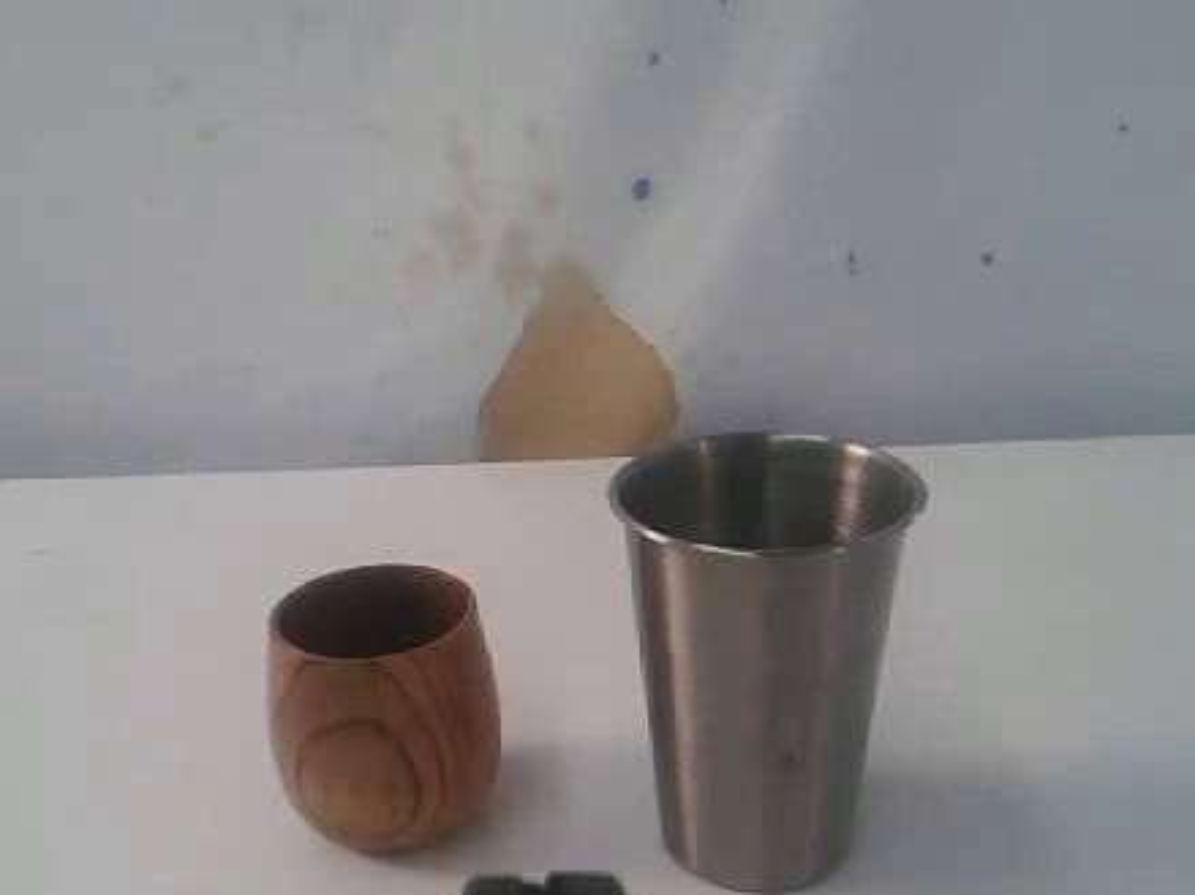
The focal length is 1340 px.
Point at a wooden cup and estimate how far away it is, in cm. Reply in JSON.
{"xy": [379, 711], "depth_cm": 38.2}
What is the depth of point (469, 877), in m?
0.408
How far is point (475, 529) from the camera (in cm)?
64.0
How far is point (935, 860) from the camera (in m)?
0.405
